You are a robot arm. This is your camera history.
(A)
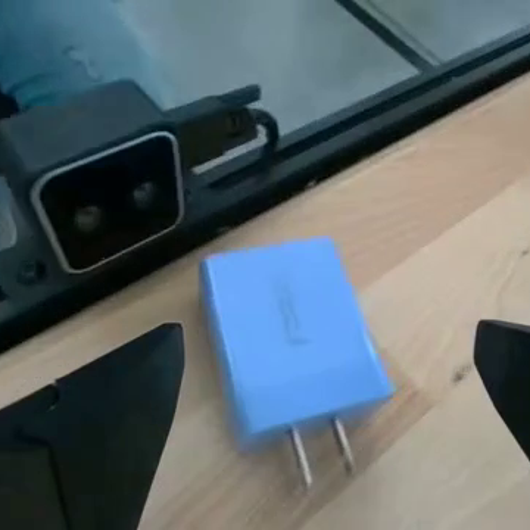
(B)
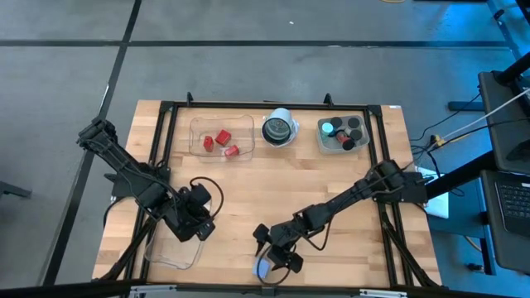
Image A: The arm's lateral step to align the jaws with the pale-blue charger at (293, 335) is 1.0 cm left.
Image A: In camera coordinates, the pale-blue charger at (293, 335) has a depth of 13.9 cm.
